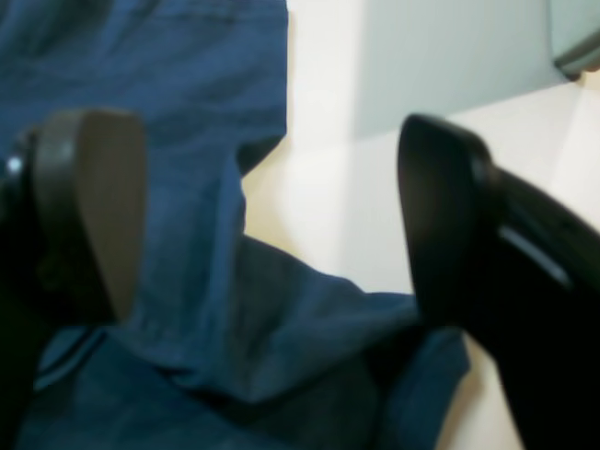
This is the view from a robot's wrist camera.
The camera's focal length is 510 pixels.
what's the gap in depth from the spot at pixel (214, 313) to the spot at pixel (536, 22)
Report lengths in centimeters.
12 centimeters

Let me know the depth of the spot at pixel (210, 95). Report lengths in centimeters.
24 centimeters

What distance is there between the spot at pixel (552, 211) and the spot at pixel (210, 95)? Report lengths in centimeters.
19 centimeters

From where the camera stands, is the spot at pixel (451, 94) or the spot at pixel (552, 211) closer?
the spot at pixel (552, 211)

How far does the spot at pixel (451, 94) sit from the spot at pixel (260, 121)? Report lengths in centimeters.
11 centimeters

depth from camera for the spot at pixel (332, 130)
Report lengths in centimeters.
26 centimeters

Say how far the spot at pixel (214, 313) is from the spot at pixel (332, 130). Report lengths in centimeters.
11 centimeters

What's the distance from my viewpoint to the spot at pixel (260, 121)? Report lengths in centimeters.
24 centimeters

